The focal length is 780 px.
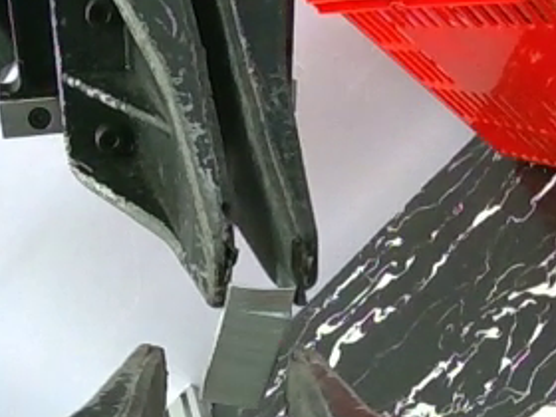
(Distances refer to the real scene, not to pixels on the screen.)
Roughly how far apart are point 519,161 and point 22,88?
0.589 metres

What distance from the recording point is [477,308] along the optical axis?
62.1cm

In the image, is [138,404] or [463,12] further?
[463,12]

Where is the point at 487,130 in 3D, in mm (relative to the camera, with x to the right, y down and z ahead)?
(180, -66, 686)

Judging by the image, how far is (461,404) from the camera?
565 millimetres

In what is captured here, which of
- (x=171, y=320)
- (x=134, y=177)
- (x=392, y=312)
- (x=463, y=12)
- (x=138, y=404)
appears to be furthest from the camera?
(x=171, y=320)

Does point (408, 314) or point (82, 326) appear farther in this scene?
point (82, 326)

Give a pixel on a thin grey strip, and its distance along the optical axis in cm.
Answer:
(251, 350), 13.6 cm

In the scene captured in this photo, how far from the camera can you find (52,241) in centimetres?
77.1

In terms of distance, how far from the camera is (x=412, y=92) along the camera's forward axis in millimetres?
796

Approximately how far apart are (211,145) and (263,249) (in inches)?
0.82

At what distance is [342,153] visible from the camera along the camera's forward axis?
800mm

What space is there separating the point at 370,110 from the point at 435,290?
211 millimetres

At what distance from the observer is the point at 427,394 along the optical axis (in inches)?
23.46

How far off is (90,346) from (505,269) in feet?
1.440

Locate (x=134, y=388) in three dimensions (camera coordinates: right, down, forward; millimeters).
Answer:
(-22, 27, 115)

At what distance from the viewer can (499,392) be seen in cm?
54.8

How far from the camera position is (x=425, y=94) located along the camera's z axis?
31.43 inches
